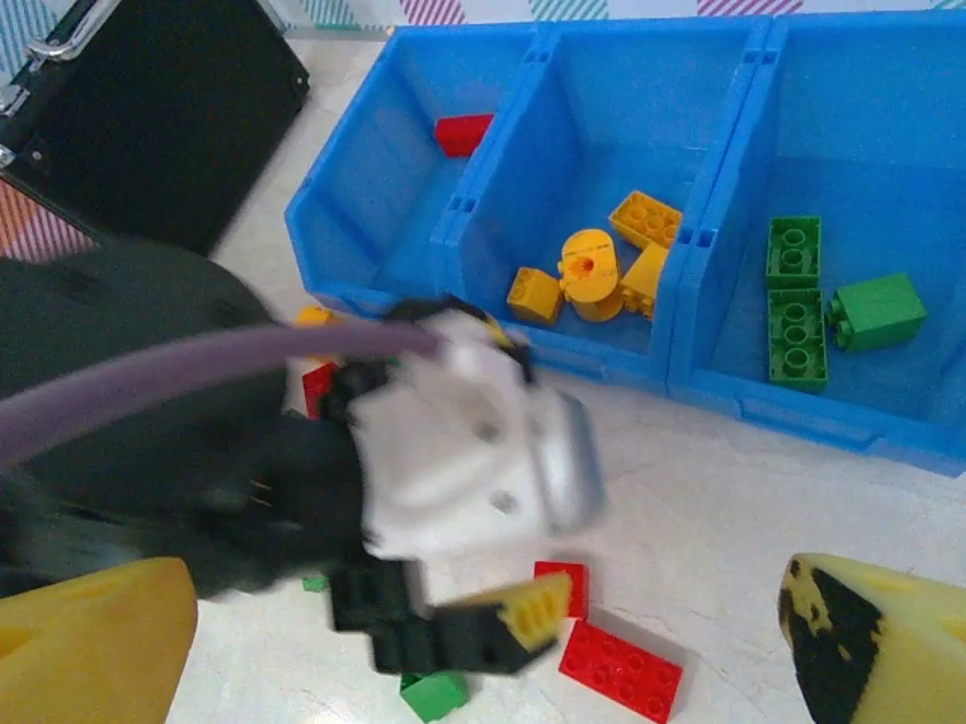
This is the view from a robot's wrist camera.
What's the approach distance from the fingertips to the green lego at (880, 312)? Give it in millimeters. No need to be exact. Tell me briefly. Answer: Approximately 260 millimeters.
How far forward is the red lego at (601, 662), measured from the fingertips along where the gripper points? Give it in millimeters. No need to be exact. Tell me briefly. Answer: Estimated 161 millimeters.
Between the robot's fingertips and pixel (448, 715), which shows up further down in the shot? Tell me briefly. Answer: Pixel (448, 715) is further down in the shot.
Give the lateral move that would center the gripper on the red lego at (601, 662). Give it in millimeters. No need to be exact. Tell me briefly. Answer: 70 millimeters right.
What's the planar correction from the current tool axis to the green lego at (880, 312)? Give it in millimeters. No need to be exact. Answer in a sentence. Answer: It's 238 millimeters right and 55 millimeters down in the gripper's frame.
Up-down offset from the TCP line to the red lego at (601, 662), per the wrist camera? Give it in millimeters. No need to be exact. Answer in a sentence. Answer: Shift 232 millimeters down to line up.
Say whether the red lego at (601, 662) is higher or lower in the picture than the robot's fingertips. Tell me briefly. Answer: In the picture, the red lego at (601, 662) appears lower than the robot's fingertips.
